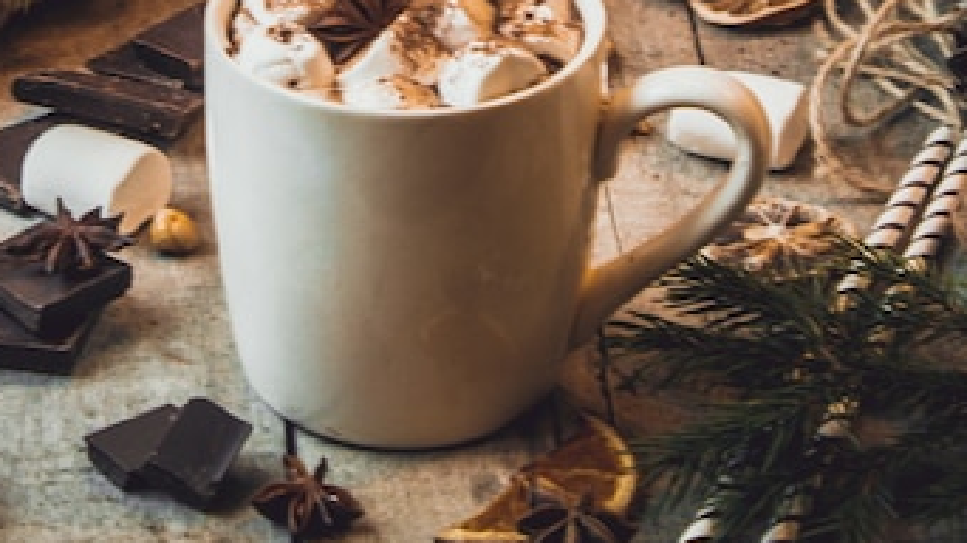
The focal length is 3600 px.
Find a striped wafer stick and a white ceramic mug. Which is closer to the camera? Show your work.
Striped wafer stick: at (883, 236), depth ≈ 82.3 cm
White ceramic mug: at (436, 233), depth ≈ 74.2 cm
Comparison: 74.2 < 82.3
Closer: white ceramic mug
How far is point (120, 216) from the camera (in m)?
0.837
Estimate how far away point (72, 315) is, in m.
0.802
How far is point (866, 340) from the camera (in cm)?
77.4
